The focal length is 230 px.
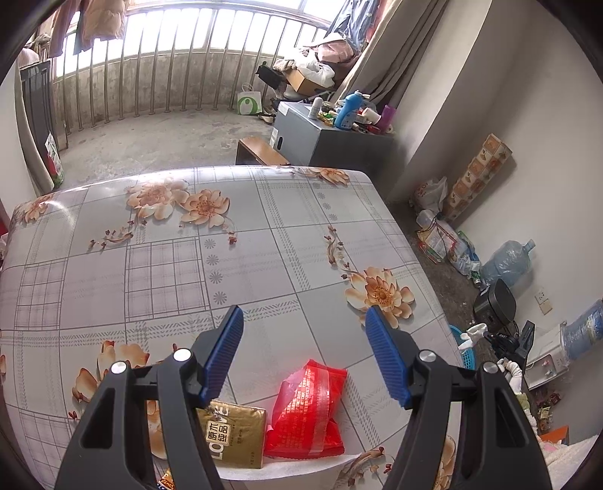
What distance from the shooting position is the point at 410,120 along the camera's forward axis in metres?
1.08

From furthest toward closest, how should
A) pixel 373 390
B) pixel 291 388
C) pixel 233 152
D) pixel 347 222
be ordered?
pixel 233 152 → pixel 347 222 → pixel 373 390 → pixel 291 388

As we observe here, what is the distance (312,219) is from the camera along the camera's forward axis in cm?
34.9

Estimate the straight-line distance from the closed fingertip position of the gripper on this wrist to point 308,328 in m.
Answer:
0.12

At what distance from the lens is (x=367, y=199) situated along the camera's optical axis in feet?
1.40

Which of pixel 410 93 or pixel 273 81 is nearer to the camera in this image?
pixel 410 93

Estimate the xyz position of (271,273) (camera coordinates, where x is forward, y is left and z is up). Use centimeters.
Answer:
(27.0, 3.5, -2.2)

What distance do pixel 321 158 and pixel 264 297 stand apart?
0.87 metres

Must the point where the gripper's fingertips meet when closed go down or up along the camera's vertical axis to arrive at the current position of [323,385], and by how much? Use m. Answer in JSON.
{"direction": "down", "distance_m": 0.081}

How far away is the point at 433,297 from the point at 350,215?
0.642ft

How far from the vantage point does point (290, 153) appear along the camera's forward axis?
1030 millimetres

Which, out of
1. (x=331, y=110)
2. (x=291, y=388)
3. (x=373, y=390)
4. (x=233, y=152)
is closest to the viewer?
(x=291, y=388)

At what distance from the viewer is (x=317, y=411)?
155mm

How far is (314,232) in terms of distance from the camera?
0.33 metres

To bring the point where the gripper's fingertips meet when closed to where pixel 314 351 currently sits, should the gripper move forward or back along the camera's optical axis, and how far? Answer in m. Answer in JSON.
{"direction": "forward", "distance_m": 0.095}

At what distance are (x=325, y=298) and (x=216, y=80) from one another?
2105 millimetres

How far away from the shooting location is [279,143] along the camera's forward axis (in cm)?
108.1

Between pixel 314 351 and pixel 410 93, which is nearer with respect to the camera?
pixel 314 351

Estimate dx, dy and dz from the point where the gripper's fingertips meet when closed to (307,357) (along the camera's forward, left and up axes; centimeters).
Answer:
(9.0, -0.6, -7.0)

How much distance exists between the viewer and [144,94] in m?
1.24

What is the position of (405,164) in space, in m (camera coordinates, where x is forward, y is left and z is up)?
(1.191, -0.609, 0.527)

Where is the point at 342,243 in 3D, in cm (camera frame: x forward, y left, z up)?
(33.6, -5.9, 1.6)

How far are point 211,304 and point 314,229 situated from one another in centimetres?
18.0

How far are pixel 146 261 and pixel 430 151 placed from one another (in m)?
1.46

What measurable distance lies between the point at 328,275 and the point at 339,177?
23.3 centimetres

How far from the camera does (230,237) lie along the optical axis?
28.4 cm

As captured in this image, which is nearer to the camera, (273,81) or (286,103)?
(286,103)
